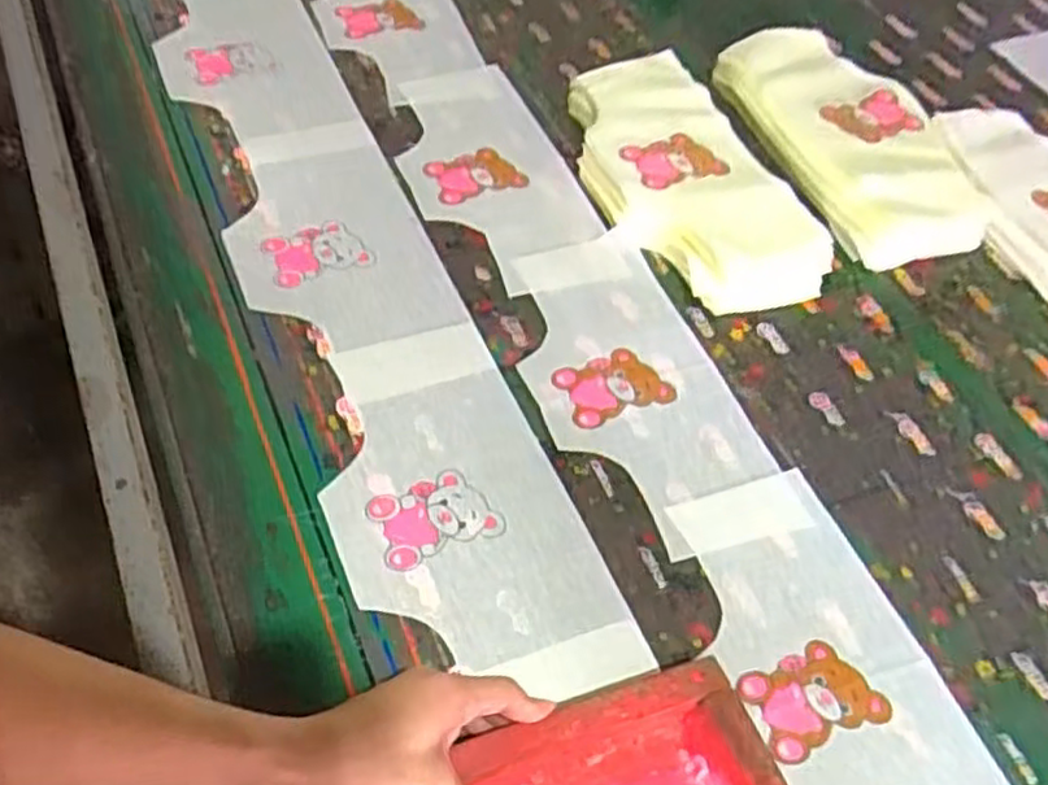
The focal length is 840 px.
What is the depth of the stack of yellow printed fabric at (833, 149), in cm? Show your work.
Opposite edges: (766, 30), (949, 256)
Physical span ≈ 27.9 cm
Apparent span = sqrt((949 - 766)^2 + (256 - 30)^2) = 291 px
Distance = focal length * physical span / apparent span = 840 * 27.9 / 291 = 80.5 cm
